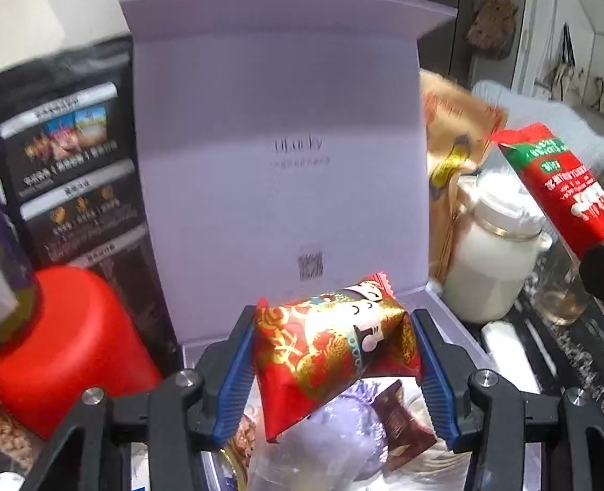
* **pixel x=431, y=47 rearward offset from pixel x=283, y=71:** 97.4 inches
* **pixel x=381, y=4 rearward offset from pixel x=313, y=324:** 3.2 inches
* **pixel x=417, y=210 rearward offset from pixel x=309, y=377:** 7.3 inches
* **pixel x=277, y=417 z-depth:** 3.1 inches
* **distance between pixel x=431, y=47 and pixel x=313, y=324:** 138.1 inches
* **line length pixel x=417, y=210 to pixel x=277, y=417:** 9.0 inches
